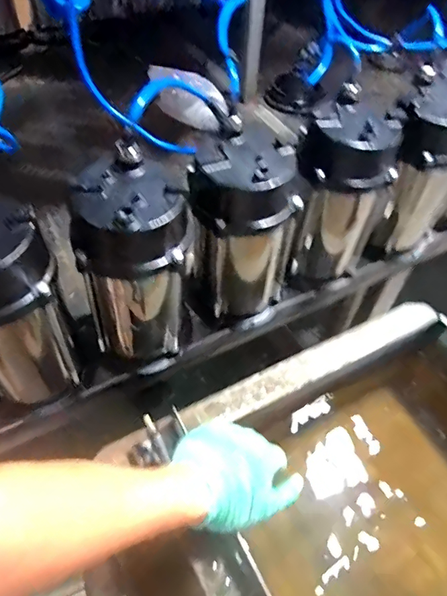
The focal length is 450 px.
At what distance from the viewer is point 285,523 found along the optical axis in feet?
2.158

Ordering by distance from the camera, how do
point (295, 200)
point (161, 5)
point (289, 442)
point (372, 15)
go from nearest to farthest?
point (295, 200), point (289, 442), point (161, 5), point (372, 15)

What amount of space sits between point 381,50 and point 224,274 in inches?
17.69

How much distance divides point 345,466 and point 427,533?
174 millimetres

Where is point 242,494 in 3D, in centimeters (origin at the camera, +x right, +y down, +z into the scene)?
(1.9, 19.4, 44.0)

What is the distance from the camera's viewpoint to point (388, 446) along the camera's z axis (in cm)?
74.7

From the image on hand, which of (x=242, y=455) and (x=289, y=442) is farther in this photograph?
(x=289, y=442)

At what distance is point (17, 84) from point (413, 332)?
3.235 ft

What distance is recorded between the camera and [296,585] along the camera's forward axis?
62.1cm

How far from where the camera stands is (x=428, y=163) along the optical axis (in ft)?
1.893

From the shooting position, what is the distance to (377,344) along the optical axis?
64.4 cm

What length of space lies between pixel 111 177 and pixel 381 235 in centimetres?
45.8

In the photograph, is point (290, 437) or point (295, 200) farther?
point (290, 437)

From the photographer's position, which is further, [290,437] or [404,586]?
[290,437]

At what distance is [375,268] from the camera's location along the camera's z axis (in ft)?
2.404

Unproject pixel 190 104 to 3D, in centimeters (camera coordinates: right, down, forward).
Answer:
(-7.0, -40.9, 94.2)

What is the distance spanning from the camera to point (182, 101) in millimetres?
930

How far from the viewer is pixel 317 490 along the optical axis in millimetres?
652

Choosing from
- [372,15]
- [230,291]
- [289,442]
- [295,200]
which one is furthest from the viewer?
[372,15]

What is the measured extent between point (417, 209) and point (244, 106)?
1.805 feet

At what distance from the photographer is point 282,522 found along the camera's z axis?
0.659 metres

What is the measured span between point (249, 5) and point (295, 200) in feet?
1.866

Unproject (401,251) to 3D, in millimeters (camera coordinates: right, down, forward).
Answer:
(293, -77, 734)
